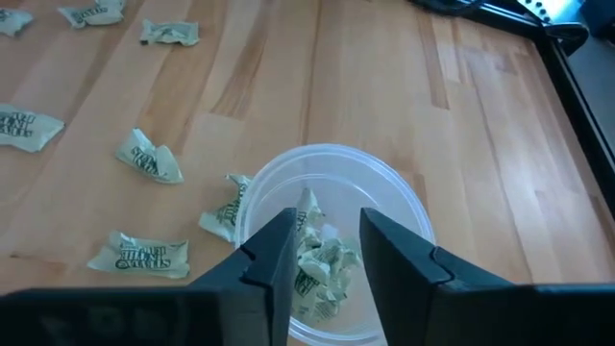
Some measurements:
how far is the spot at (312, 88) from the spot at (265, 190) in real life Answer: 18.2 cm.
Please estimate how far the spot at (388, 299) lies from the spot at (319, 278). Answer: 13.1 cm.
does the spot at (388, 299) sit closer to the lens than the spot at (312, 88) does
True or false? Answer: True.
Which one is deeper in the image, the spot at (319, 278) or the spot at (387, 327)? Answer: The spot at (319, 278).
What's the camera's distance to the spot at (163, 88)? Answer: 27.5 cm.
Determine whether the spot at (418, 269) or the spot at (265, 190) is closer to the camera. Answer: The spot at (418, 269).
